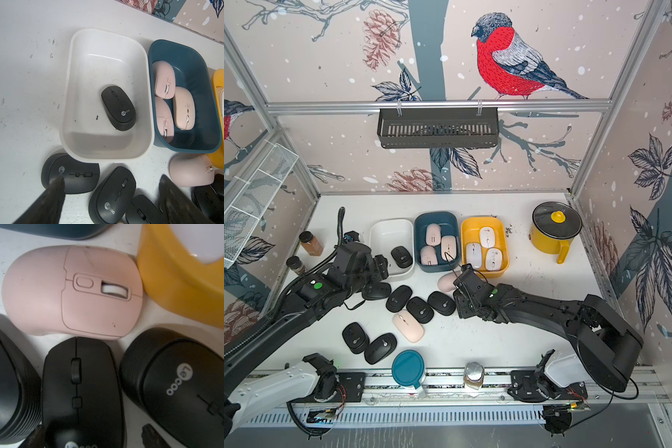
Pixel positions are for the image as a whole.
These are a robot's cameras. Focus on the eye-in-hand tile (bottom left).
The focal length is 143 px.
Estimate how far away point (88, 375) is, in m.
0.098
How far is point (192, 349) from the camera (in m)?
0.088
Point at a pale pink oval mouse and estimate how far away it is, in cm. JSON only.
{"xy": [73, 292], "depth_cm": 8.8}
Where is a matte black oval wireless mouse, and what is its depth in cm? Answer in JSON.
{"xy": [81, 392], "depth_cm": 9.5}
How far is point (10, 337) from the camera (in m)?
0.125
